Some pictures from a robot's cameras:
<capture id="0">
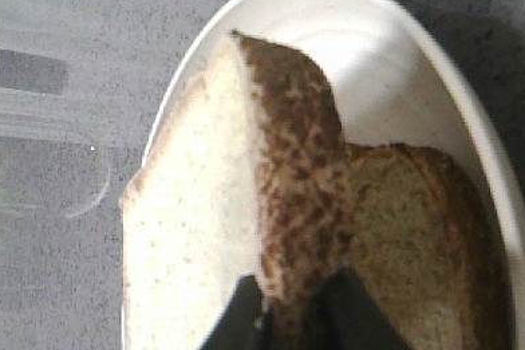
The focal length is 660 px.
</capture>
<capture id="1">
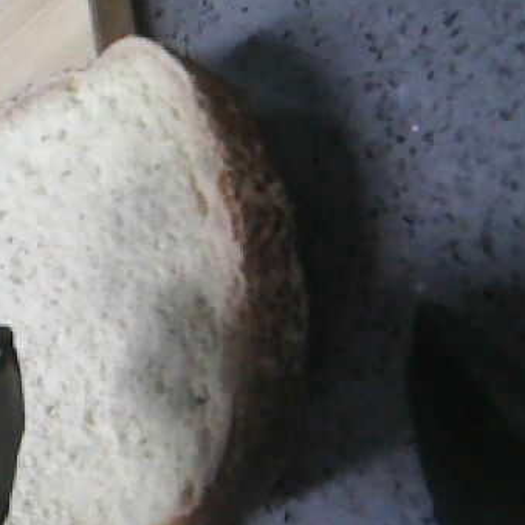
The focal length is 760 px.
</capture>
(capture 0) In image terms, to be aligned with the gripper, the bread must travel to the left.
